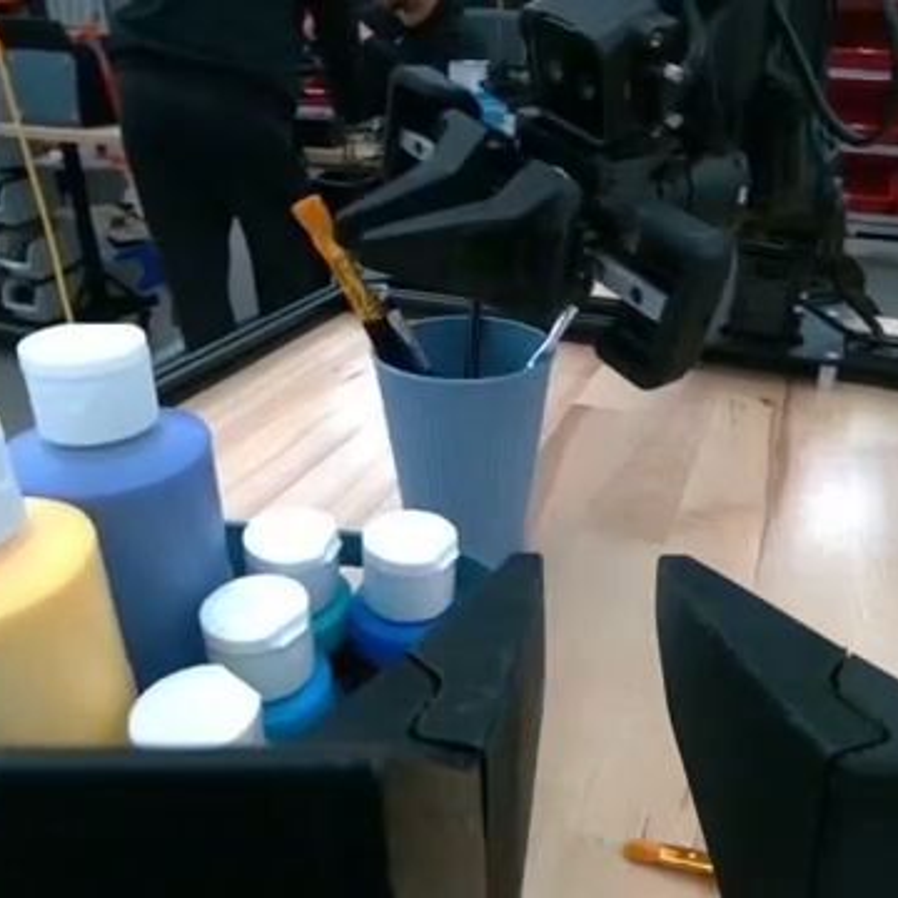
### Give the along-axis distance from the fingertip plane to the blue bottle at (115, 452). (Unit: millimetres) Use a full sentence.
For the fingertips to be even with the blue bottle at (115, 452), the arm must advance 85 mm.

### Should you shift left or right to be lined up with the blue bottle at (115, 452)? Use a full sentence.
The side of the gripper that the blue bottle at (115, 452) is on is the left.

